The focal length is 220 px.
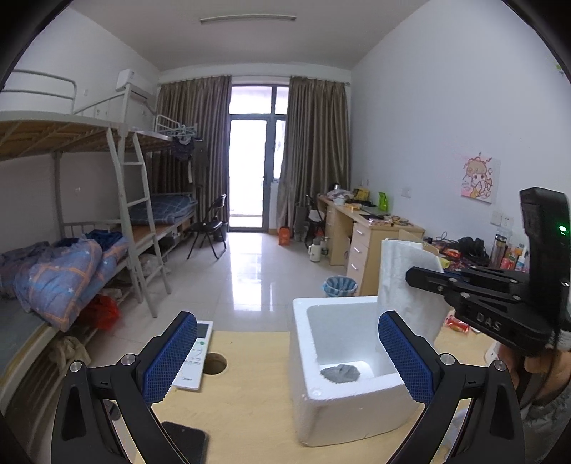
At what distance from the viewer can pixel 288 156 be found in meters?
3.244

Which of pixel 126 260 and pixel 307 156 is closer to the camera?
pixel 126 260

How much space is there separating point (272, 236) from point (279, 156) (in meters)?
1.339

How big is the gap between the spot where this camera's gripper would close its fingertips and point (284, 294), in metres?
1.880

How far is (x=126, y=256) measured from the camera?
1395 mm

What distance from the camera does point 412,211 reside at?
181.8 cm

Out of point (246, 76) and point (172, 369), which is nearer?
point (172, 369)

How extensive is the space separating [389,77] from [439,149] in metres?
1.322

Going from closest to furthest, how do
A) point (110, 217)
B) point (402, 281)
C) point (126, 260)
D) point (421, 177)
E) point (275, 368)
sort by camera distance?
point (402, 281), point (275, 368), point (126, 260), point (421, 177), point (110, 217)

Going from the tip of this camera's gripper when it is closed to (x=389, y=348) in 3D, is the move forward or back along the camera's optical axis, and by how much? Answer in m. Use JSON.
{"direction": "back", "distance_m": 0.040}

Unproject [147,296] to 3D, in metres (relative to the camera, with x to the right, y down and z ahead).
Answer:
(-1.037, 0.356, 1.364)

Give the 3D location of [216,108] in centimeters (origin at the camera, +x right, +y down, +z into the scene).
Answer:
(-113.4, -222.3, 285.7)

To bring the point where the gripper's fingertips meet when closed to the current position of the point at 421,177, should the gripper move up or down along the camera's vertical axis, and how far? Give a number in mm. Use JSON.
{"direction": "up", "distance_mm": 663}

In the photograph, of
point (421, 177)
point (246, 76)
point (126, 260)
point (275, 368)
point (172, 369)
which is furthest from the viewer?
point (246, 76)

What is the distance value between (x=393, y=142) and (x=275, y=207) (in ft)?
7.120

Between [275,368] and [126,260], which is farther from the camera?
[126,260]

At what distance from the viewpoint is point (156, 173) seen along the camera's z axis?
3091mm

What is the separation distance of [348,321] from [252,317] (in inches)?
56.13

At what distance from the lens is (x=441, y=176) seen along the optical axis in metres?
1.366

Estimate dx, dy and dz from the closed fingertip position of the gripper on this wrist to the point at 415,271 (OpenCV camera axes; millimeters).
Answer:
(115, -14, 41)

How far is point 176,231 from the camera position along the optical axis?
2743 mm

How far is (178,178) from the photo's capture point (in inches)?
124.63

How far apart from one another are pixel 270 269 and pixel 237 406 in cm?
217.1

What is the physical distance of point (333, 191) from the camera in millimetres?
2857

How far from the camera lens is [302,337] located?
0.797ft

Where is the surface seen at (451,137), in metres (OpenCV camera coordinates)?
(1.250, -0.845, 1.167)

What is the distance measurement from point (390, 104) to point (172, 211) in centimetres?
305.5
